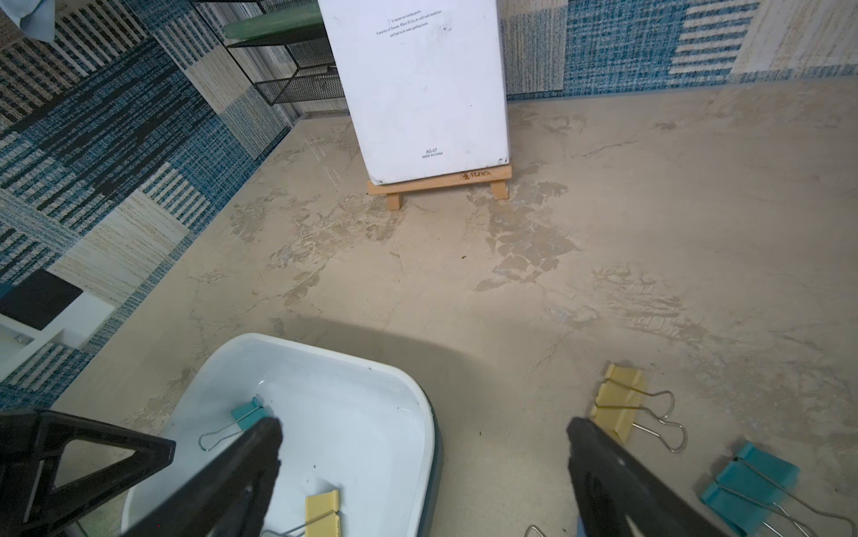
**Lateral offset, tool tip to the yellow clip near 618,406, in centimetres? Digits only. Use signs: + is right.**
14.8

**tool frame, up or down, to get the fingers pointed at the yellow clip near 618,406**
down

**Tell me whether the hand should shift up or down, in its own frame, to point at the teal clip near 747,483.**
down

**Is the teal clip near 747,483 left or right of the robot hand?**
right

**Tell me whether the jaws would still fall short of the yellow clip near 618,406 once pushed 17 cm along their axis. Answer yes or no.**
no

